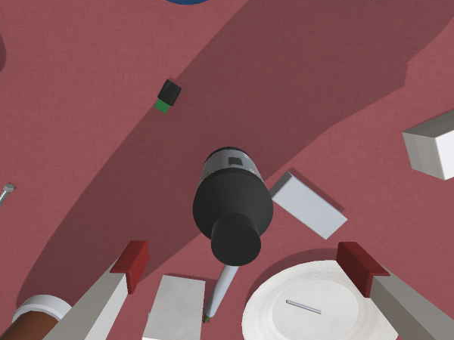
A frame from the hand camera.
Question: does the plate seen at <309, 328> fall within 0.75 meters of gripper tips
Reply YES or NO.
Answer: YES

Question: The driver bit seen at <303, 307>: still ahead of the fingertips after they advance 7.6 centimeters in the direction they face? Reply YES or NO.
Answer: YES

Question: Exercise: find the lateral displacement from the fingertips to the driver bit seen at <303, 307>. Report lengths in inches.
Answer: right: 4.3

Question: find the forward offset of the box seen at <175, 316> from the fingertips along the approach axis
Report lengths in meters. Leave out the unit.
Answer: 0.115

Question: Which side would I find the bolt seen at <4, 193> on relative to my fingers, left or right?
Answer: left

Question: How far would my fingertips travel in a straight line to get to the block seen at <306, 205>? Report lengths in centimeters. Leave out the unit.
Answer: 17.5

